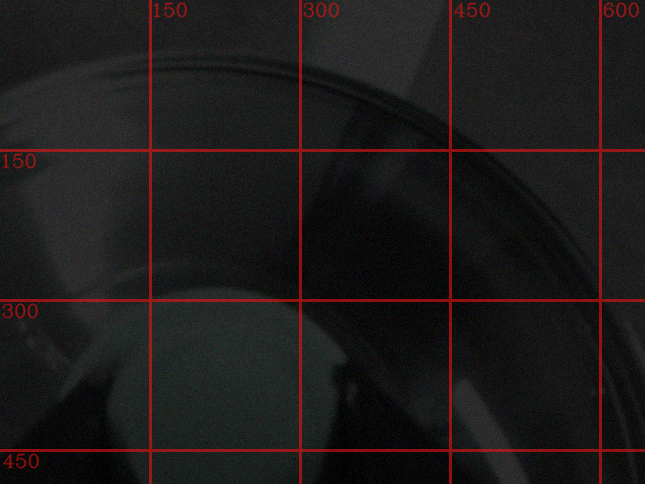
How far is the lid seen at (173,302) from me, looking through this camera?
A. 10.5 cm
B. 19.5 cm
A

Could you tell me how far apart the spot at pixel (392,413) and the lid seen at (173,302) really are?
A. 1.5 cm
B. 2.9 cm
B

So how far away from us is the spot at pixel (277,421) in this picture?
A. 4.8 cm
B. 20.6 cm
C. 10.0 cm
C

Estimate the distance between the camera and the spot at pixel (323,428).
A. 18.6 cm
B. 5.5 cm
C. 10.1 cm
C

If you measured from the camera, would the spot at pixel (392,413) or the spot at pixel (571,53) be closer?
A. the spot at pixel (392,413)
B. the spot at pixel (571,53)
A

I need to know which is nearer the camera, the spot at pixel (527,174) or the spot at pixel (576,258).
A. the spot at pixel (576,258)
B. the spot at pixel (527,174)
A

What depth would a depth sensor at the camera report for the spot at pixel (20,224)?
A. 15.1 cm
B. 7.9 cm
A

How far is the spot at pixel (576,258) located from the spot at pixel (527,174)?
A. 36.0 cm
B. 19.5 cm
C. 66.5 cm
B

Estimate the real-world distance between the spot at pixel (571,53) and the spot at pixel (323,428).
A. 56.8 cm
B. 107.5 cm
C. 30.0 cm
C

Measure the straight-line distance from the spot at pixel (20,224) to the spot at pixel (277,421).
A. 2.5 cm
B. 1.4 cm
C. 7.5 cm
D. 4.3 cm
C

